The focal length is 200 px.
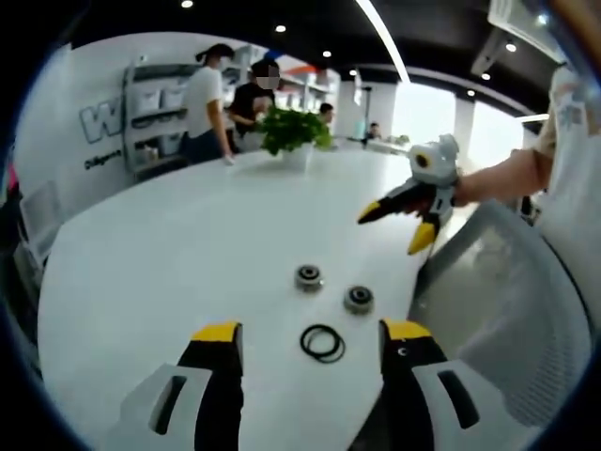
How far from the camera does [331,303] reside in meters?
0.264

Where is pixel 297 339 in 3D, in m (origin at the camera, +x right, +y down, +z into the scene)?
(-0.012, 0.131, 0.214)

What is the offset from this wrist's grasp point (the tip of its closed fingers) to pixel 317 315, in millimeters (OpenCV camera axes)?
(11, 53, 131)

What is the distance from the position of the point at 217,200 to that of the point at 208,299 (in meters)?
0.388

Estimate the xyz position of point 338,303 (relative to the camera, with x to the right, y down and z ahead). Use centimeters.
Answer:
(4.4, 10.3, 26.5)

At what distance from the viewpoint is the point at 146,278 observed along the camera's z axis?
10.36 inches

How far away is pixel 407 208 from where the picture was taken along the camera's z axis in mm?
307

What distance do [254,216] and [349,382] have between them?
0.410 m

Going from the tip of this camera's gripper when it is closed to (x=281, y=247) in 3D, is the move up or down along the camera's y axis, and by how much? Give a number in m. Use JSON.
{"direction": "up", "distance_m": 0.026}

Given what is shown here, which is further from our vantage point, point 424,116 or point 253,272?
point 424,116

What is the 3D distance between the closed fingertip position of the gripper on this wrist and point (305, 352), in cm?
11.6

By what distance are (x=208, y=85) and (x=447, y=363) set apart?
4.868ft

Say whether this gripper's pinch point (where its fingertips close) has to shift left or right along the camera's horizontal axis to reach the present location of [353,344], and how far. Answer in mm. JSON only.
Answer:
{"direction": "right", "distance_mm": 53}

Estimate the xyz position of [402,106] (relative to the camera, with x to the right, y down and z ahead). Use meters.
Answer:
(2.404, -3.127, 3.918)

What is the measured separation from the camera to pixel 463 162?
3.592 meters

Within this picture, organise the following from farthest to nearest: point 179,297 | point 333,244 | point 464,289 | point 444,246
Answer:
point 464,289 > point 333,244 > point 444,246 > point 179,297

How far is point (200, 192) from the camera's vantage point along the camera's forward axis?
62.4 cm

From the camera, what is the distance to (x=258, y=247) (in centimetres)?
37.0

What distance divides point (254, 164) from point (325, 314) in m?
0.925

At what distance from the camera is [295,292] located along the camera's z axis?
280 mm

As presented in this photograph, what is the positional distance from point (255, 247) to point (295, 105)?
3489 millimetres

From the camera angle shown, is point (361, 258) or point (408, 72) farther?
point (408, 72)

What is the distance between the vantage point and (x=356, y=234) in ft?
1.410

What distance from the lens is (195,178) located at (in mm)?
791

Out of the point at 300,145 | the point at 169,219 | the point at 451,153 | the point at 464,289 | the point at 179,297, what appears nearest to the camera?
the point at 451,153

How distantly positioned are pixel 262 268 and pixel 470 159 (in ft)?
17.909

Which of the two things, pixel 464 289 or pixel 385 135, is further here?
pixel 385 135
